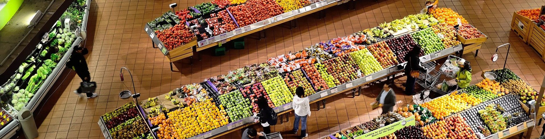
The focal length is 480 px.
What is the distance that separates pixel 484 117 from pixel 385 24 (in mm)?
3178

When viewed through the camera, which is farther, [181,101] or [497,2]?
[497,2]

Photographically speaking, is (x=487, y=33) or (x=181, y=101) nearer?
(x=181, y=101)

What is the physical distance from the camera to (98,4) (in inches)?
511

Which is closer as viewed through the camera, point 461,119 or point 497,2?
point 461,119

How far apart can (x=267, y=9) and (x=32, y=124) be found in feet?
17.3

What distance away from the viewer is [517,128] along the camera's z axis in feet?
26.6

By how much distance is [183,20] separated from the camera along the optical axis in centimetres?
1040

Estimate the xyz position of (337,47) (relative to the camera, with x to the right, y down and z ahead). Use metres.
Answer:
(1.32, -0.44, 9.79)

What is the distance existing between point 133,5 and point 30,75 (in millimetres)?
3987

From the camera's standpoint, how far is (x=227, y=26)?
33.9ft

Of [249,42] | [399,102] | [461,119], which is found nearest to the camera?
[461,119]

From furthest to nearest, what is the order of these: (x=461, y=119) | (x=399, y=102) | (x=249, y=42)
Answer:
(x=249, y=42) → (x=399, y=102) → (x=461, y=119)

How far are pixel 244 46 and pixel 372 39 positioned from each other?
2984mm

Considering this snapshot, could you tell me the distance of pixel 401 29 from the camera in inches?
405

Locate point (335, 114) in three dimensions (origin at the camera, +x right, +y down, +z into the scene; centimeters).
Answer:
(121, 85, 924)

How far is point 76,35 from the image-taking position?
35.9ft

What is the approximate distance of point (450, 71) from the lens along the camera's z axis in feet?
31.0

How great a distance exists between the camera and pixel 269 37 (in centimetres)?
1148

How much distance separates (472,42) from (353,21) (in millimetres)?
2933

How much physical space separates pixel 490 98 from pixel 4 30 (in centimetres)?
904

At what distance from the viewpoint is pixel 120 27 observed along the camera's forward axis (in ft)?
39.1

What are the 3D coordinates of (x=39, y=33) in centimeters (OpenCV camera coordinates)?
(-445, -69, 926)
